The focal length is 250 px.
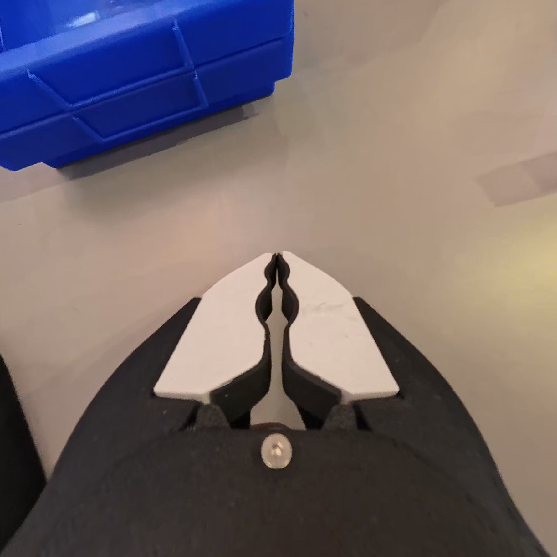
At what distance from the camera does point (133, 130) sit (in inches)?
6.68

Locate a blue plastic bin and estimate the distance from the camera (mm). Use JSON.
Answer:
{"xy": [134, 73], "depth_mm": 140}

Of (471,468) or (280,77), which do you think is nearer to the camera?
(471,468)

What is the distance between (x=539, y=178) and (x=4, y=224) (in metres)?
0.395

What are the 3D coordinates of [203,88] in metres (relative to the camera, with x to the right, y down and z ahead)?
(-0.048, -0.122, 0.160)

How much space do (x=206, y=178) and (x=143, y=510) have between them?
0.626 feet

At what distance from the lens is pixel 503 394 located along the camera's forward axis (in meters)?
0.151

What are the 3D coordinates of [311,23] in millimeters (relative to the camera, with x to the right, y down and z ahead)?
(28, -220, 215)

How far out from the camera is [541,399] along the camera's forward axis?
149 millimetres

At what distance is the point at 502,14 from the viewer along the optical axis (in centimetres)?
20.6

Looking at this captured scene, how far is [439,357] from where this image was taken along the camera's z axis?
157 millimetres

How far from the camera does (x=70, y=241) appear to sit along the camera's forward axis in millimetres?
187

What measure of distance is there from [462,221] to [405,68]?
135mm

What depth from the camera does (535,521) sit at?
138mm

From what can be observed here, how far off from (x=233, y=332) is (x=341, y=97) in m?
0.211

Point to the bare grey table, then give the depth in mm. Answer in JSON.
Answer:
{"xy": [401, 138], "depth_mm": 189}

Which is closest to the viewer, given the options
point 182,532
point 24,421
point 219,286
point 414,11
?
point 182,532

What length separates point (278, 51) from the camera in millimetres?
156

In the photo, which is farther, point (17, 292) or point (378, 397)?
point (17, 292)
